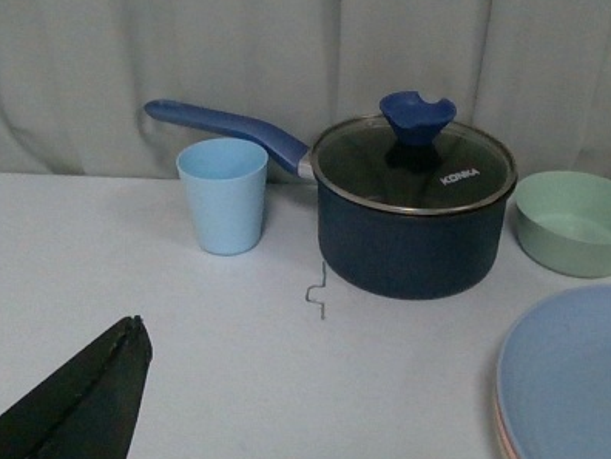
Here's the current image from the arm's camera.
how far do I still have to push forward to be even with the blue plate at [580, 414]
[A] 4.1 centimetres
[B] 19.0 centimetres
[C] 41.1 centimetres
[D] 8.8 centimetres

B

To aim straight at the blue plate, how far up or down in the gripper frame should the gripper travel?
[A] down: 24.8 centimetres
[B] up: 24.8 centimetres

A

Estimate how far the blue plate sits to the left or right of the gripper tips.
[A] right: 15.1 centimetres
[B] left: 15.1 centimetres

A

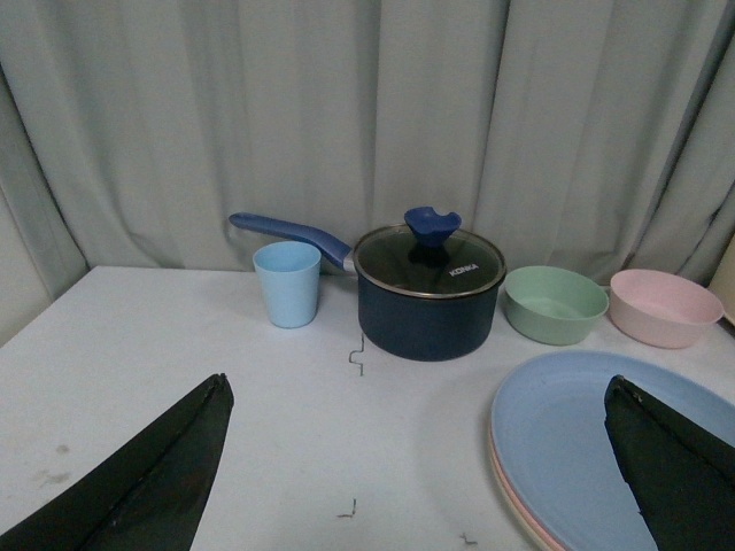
how far do I still have to push forward to be even with the plate at [549, 442]
[A] 30.9 centimetres
[B] 19.5 centimetres

B

To aim straight at the plate at [549, 442], how far up or down in the gripper frame should the gripper travel?
[A] down: 24.9 centimetres
[B] up: 24.9 centimetres

A

Estimate how far the plate at [549, 442] sits to the left or right of the gripper tips.
[A] left: 15.0 centimetres
[B] right: 15.0 centimetres

B

